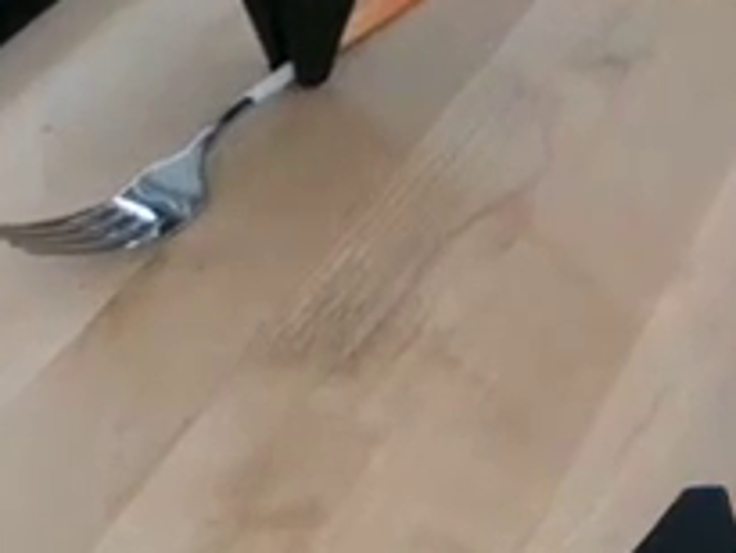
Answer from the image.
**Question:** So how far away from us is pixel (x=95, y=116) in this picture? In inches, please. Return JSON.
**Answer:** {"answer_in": 16.0}

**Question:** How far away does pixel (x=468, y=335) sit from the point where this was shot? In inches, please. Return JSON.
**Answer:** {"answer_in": 12.6}

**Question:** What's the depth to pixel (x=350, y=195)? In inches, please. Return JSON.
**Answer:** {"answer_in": 14.3}

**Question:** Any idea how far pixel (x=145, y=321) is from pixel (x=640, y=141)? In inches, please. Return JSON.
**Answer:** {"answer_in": 6.2}

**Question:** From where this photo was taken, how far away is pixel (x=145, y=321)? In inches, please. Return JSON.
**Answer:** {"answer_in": 13.5}

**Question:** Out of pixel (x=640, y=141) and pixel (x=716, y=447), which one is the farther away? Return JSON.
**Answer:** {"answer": "pixel (x=640, y=141)"}

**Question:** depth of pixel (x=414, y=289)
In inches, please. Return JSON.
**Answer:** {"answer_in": 13.1}

